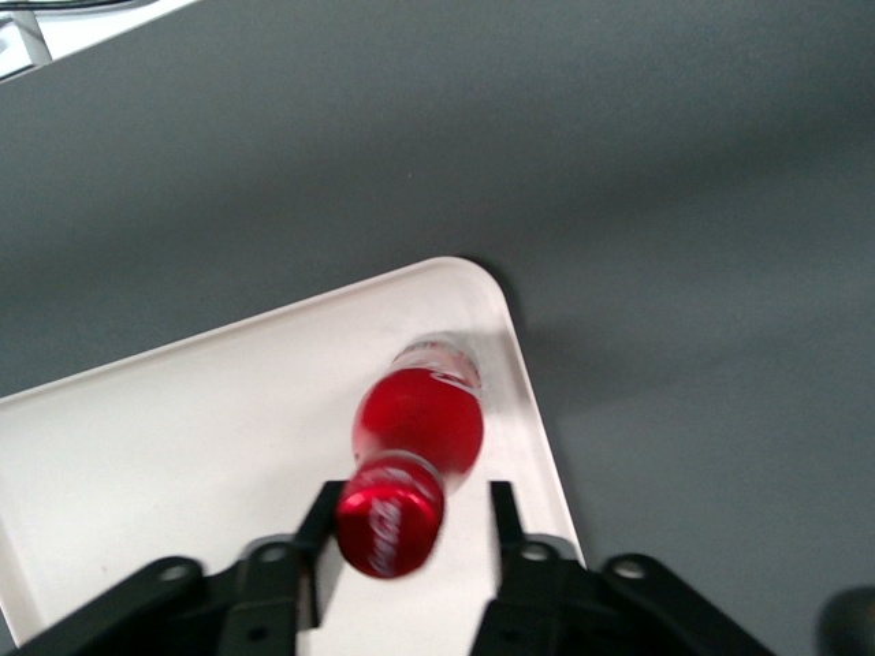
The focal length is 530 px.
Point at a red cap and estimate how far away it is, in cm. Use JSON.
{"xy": [390, 506], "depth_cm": 11.6}
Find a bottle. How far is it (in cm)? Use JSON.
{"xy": [417, 427], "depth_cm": 16.2}
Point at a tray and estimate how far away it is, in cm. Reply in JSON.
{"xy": [193, 447], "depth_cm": 33.3}
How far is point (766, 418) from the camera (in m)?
0.30
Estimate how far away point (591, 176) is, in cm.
29.5
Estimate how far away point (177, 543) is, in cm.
34.2
